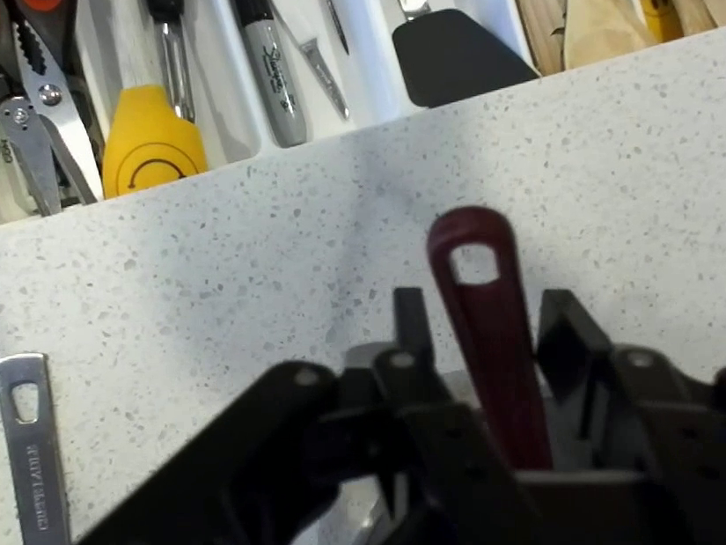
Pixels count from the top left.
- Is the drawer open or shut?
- Open
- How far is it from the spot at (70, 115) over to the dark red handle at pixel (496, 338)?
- 12.6 inches.
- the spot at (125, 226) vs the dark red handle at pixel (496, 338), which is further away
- The spot at (125, 226).
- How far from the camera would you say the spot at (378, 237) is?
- 12.0 inches.
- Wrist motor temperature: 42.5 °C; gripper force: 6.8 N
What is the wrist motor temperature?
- 42.5 °C
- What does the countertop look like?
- It is a white countertop with grey speckles.
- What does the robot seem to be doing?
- It seems to be gripping or reaching for an object with a dark red handle.
